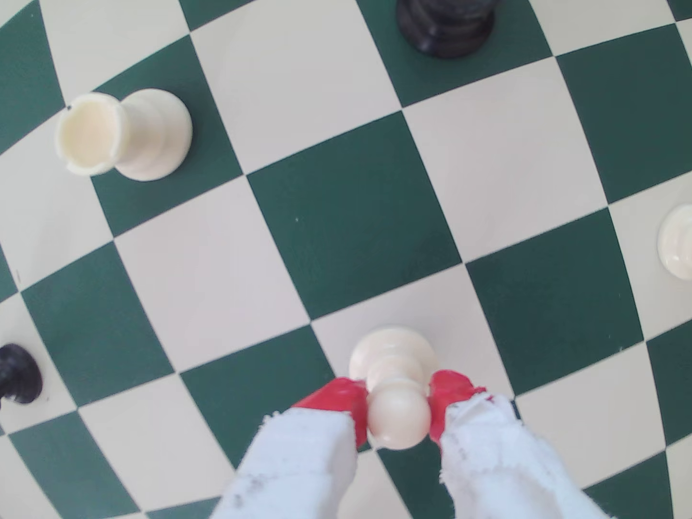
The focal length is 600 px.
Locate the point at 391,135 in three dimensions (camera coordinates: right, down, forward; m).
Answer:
(0.010, -0.027, 0.126)

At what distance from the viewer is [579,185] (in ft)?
0.412

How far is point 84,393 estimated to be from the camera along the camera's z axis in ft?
0.475

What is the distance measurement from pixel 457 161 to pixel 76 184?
0.301 feet

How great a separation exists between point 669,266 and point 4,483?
21.5 centimetres

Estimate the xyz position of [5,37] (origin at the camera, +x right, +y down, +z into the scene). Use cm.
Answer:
(-9.6, -6.2, 12.4)

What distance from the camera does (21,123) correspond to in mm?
130

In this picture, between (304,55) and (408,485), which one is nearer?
(304,55)

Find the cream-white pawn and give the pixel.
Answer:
(393, 354)

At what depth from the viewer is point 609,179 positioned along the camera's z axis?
0.410 ft

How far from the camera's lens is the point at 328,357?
0.452 feet

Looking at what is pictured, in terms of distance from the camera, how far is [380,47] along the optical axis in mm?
121

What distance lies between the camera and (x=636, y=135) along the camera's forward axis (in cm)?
12.2

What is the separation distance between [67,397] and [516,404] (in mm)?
121

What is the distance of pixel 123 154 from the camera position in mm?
102

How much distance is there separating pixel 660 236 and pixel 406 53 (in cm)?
7.4
